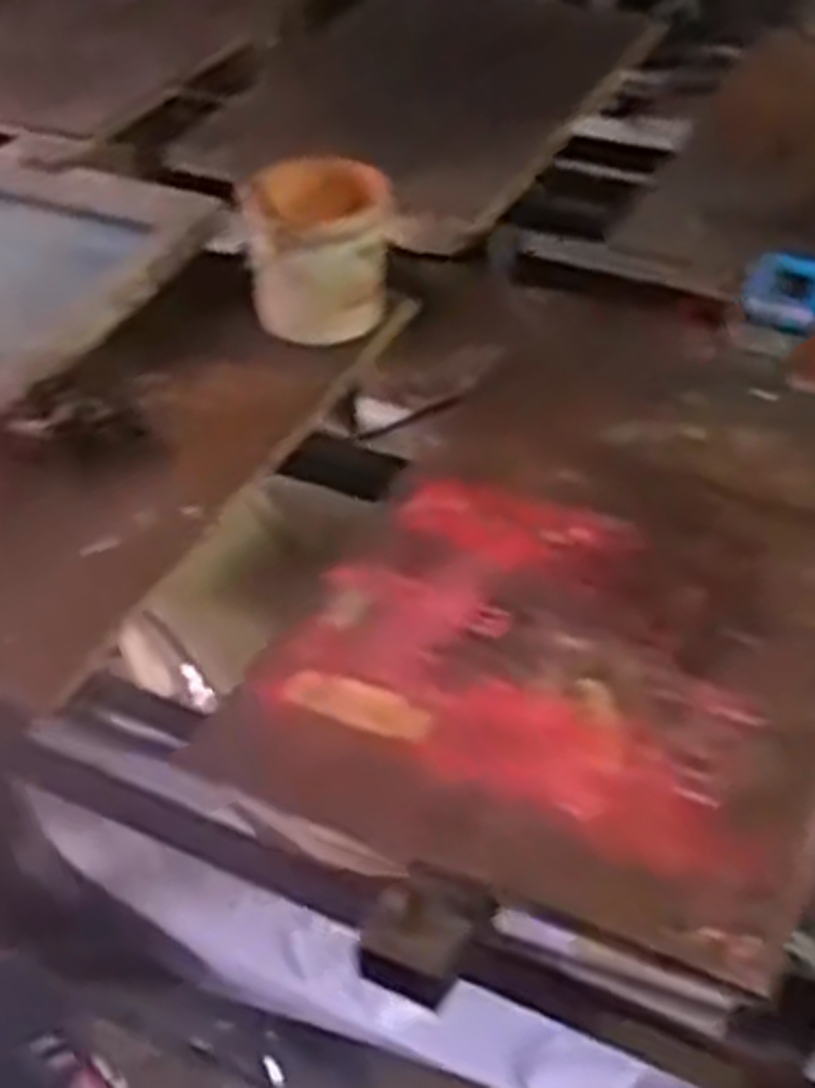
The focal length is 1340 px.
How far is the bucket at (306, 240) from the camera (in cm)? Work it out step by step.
Opposite edges: (315, 155), (315, 348)
Real size ~ 17.8 cm
Size in pixels = 348 - 155 = 193 px
Distance from the camera = focal length * real size / size in pixels = 1340 * 17.8 / 193 = 123.6 cm
